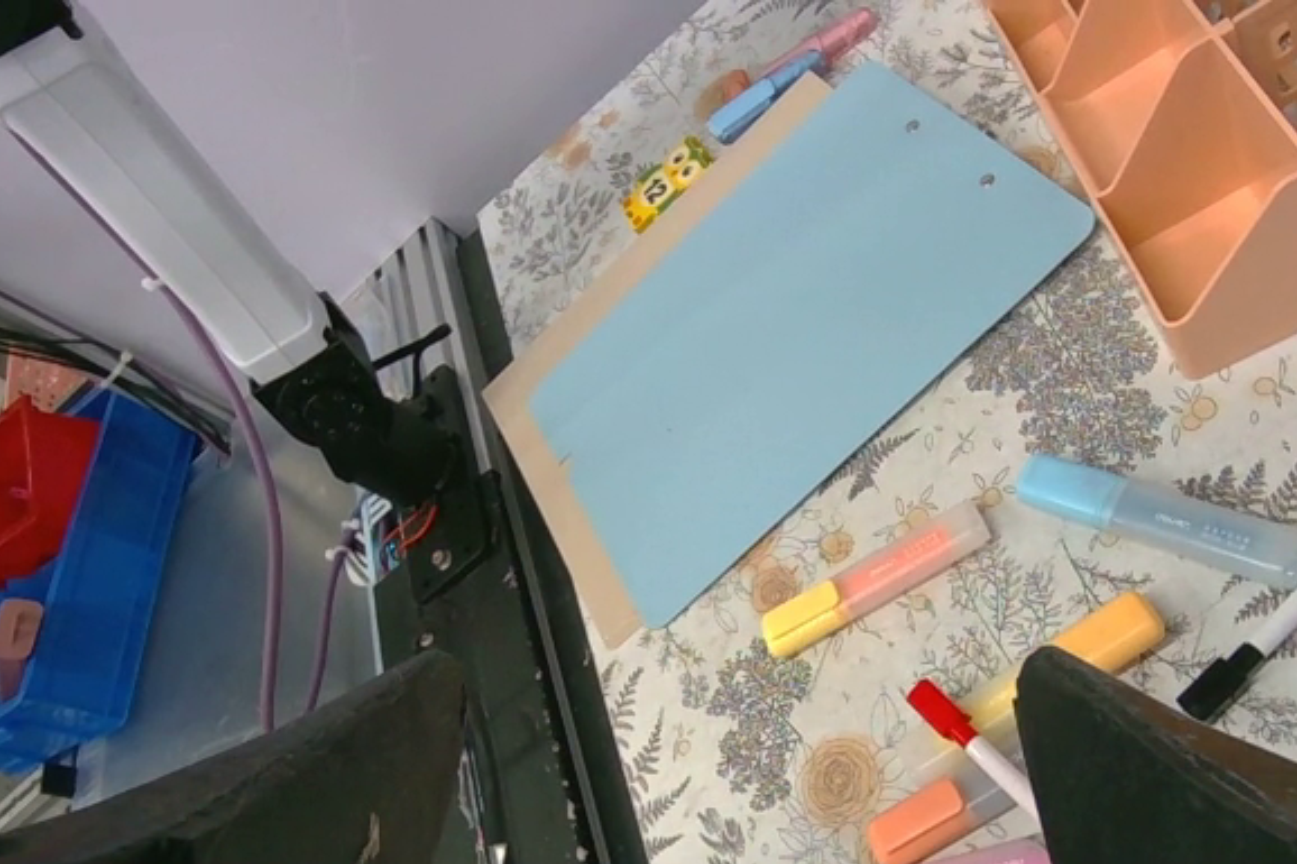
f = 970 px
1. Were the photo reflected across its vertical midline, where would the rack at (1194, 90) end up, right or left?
Left.
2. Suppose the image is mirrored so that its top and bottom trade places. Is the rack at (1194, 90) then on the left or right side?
Right.
